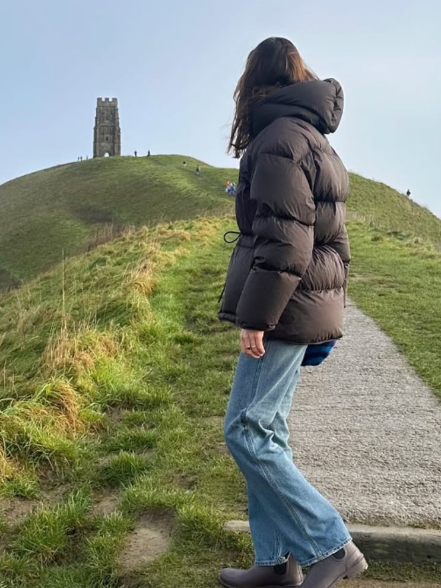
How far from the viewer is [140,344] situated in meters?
8.50

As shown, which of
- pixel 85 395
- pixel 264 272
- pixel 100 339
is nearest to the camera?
pixel 264 272

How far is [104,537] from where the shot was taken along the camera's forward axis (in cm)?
415

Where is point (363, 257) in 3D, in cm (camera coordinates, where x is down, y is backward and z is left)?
(-96, -1728, -372)

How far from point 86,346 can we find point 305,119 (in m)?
4.86

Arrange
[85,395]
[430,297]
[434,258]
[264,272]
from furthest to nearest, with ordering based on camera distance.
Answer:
[434,258], [430,297], [85,395], [264,272]

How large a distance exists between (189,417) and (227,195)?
157ft

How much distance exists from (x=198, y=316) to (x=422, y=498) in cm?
631

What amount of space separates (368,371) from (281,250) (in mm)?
5156

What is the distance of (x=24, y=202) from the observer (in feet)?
223

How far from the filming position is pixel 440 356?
8.31 m

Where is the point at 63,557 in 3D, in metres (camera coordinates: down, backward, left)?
(1.58, -4.13, 0.94)

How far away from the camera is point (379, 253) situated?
18.0 m

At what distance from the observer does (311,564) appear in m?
3.50

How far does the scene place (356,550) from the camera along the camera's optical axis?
11.7 ft

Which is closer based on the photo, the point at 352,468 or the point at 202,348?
the point at 352,468

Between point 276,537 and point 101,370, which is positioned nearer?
point 276,537

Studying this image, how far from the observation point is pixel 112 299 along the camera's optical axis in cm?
1069

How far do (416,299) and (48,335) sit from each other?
21.4 ft

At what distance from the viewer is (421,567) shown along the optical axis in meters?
3.95

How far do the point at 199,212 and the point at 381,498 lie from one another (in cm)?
3941

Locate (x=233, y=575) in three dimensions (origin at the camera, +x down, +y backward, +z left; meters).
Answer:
(1.50, -3.69, -0.07)

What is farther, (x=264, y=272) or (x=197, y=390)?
(x=197, y=390)
